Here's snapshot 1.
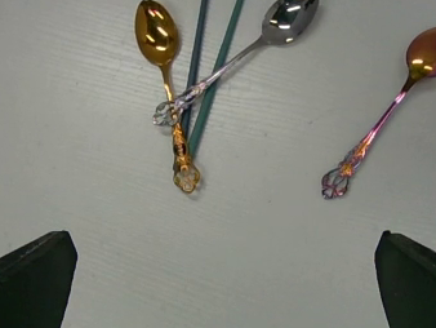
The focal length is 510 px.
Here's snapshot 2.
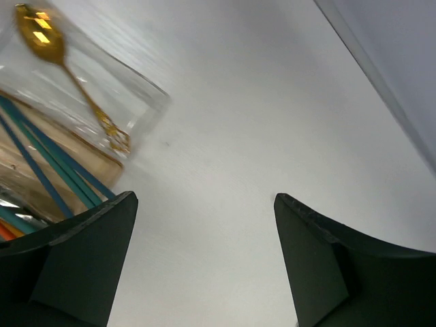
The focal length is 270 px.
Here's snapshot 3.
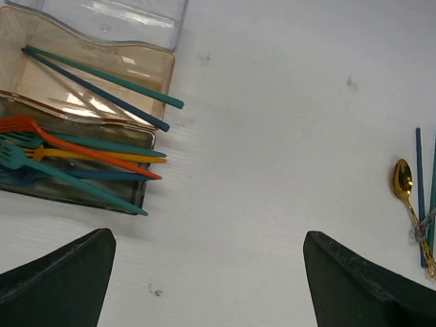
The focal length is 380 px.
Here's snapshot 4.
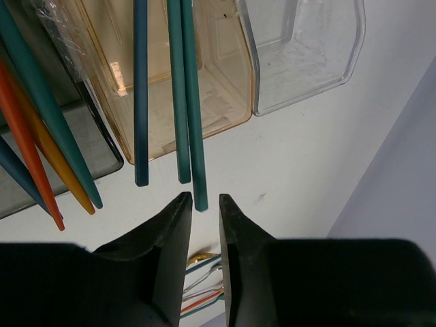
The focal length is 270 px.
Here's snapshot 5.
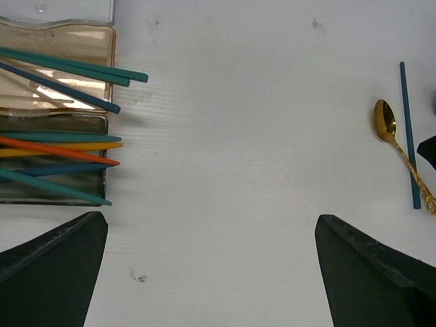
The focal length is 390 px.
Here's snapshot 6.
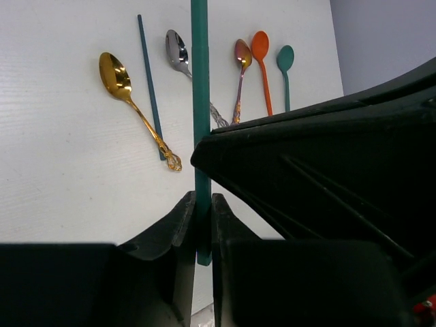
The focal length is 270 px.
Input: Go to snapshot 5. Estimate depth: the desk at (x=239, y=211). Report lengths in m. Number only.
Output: 0.425
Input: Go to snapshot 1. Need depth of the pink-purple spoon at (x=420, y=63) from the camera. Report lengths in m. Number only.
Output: 0.375
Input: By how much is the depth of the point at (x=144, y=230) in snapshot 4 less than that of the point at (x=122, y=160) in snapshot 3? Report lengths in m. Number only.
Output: 0.258
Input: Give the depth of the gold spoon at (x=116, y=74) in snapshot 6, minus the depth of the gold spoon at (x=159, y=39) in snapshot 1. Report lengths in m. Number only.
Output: -0.115
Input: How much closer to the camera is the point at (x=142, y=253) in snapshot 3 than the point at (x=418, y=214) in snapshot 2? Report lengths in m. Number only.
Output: 0.187
